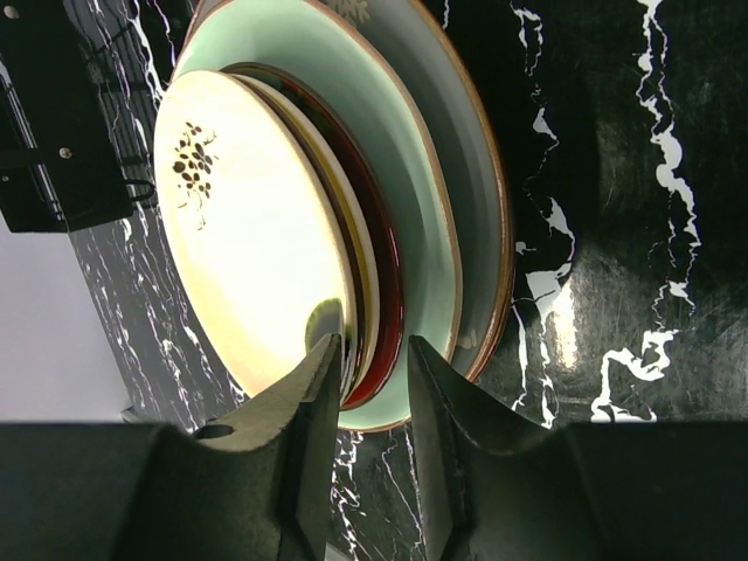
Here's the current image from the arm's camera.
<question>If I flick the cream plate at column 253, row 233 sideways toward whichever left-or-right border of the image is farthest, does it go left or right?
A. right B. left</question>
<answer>A</answer>
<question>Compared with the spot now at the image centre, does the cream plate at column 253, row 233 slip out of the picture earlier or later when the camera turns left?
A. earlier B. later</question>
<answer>B</answer>
